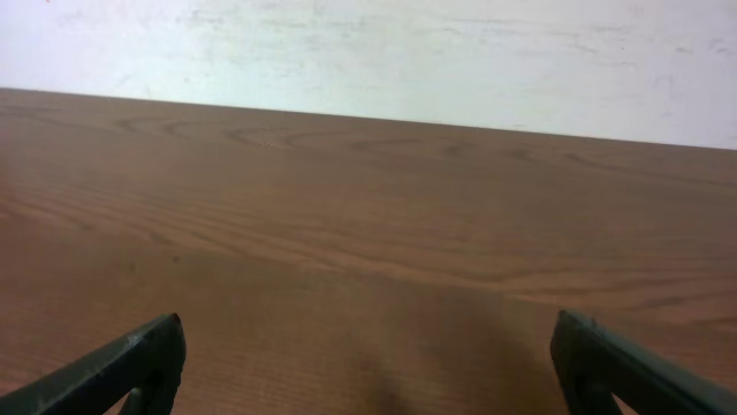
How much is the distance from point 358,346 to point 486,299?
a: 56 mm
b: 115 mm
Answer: b
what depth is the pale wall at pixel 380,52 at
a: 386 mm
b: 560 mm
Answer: b
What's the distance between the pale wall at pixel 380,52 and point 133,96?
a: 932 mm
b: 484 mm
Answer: b
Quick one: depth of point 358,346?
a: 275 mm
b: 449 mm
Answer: a
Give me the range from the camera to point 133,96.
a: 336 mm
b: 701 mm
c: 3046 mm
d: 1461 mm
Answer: b
